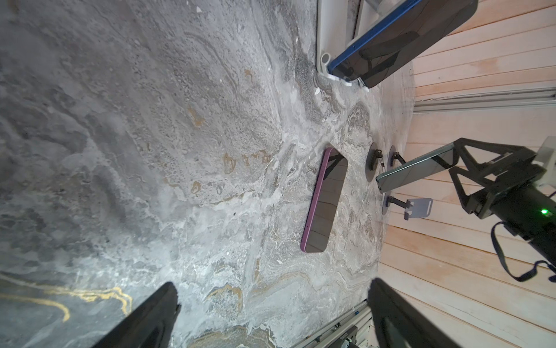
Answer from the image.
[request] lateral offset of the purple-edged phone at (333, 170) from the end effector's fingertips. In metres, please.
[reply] Right by 0.093 metres.
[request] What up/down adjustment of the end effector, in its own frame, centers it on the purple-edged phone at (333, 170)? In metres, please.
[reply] Down by 0.032 metres.
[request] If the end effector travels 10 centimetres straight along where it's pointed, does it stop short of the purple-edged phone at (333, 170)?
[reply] Yes.
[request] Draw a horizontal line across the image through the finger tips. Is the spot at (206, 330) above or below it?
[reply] Below.
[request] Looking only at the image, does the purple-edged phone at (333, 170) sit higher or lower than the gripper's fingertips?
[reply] Higher.
